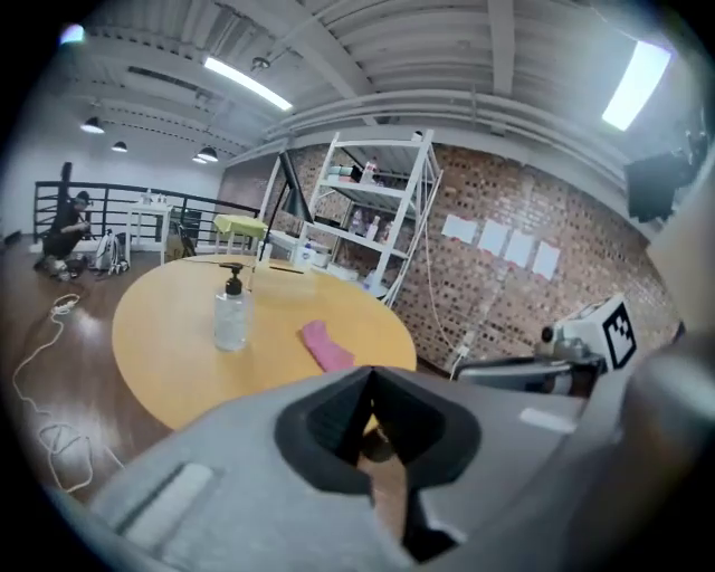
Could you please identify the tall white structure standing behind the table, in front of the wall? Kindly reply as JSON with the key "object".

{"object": "shelving unit"}

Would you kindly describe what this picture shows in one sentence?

A fisheye view over a gripper shows a round wooden table with a pump bottle and a pink cloth on it, in a room with a white shelving unit, a brick wall and a person crouching in the background.

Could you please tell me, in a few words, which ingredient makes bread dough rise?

Yeast, usually.

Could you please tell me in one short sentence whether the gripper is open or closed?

The gripper looks closed or nearly closed, with its black fingertips meeting at the front.

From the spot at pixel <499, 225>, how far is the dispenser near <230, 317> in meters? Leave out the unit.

1.77

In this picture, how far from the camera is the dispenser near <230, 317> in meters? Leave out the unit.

0.24

